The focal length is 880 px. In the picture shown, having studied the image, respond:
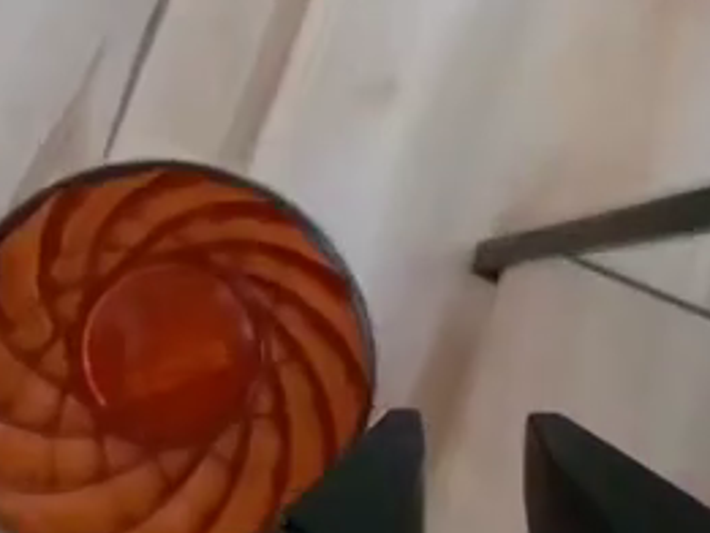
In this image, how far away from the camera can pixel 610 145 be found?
33.3 cm

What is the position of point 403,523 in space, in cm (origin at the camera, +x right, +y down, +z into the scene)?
(0.4, 2.2, 7.6)

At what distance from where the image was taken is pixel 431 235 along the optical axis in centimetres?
31.9

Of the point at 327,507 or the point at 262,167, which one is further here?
the point at 262,167

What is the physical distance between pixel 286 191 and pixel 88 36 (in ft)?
0.271

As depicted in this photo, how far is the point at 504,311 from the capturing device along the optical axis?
27.8 centimetres

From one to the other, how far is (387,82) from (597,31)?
0.279 ft

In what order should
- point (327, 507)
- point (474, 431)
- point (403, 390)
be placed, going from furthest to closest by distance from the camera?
point (403, 390) > point (474, 431) > point (327, 507)

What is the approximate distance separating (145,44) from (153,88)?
1.5cm

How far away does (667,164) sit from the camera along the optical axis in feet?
1.108

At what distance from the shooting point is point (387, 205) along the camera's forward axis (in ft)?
1.039

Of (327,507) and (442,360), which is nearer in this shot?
(327,507)

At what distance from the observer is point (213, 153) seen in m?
0.305

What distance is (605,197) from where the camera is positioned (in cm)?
33.2

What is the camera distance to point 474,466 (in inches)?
10.70

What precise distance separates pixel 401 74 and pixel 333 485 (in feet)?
0.829

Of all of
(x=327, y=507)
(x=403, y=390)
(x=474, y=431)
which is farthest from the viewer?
(x=403, y=390)

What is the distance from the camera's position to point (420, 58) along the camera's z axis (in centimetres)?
32.0

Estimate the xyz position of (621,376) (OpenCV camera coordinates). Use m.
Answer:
(0.087, 0.036, 0.282)

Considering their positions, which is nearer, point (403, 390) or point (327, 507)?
point (327, 507)

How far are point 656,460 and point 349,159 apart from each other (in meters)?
0.147

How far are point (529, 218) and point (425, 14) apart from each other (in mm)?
83

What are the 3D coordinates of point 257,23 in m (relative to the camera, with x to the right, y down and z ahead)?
(-0.033, -0.084, 0.309)
